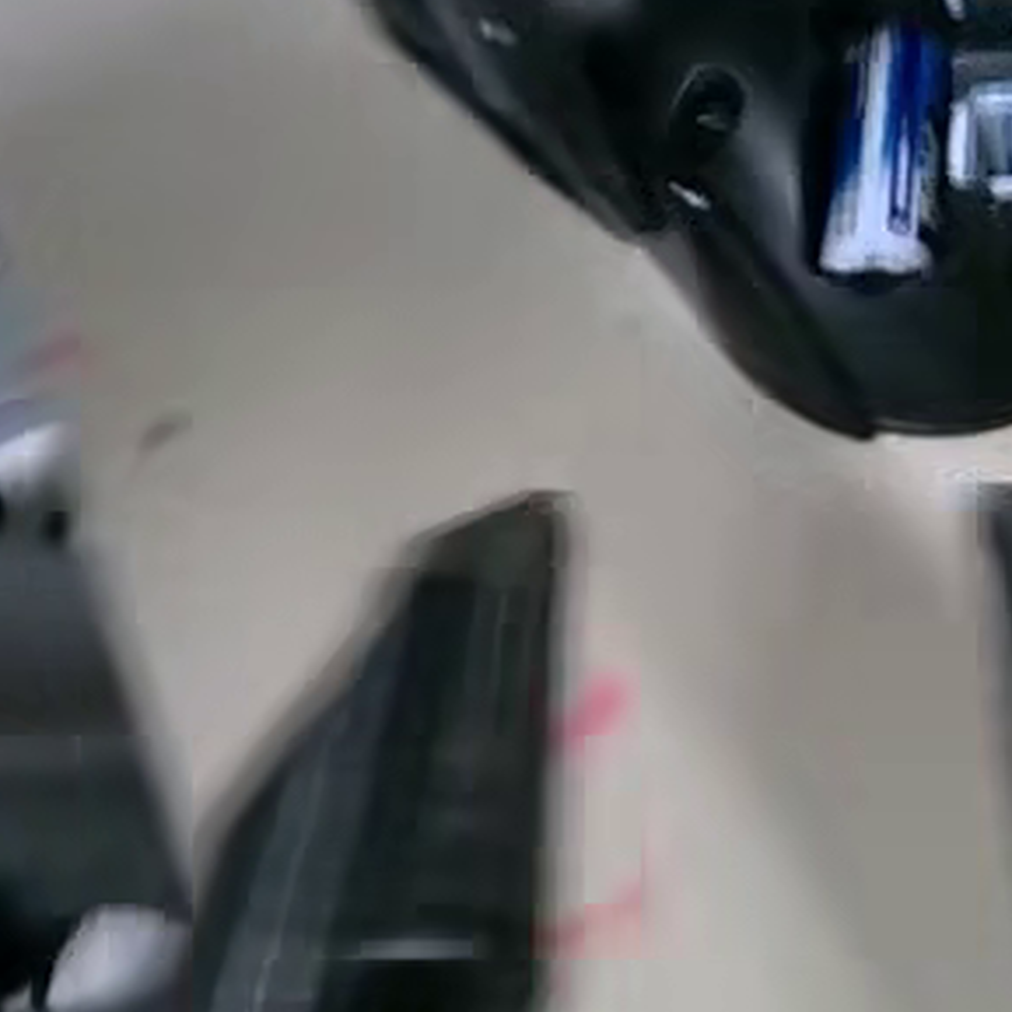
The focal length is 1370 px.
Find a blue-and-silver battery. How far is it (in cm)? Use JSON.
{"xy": [901, 68], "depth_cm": 15.8}
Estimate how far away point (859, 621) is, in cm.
14.5
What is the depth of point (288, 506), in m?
0.17
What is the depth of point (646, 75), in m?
0.17
